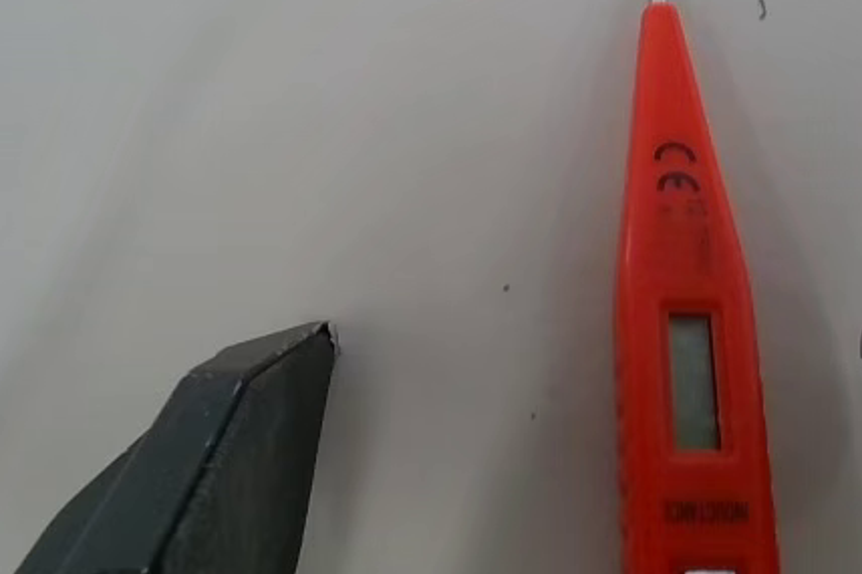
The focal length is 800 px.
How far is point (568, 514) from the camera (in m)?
0.098
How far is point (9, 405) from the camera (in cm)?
10.0
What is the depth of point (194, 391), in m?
0.073
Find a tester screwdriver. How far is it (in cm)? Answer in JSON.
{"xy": [685, 371], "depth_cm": 9.0}
